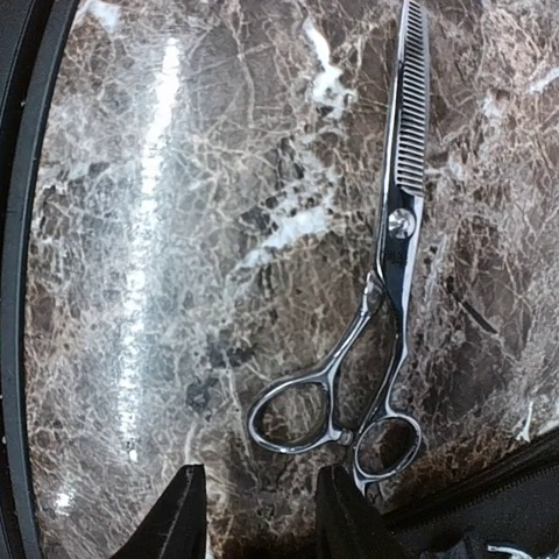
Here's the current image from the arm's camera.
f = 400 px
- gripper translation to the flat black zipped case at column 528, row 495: 10 cm right; 3 cm down; 0 cm forward
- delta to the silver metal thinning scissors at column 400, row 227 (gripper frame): 4 cm right; 5 cm up; 4 cm forward
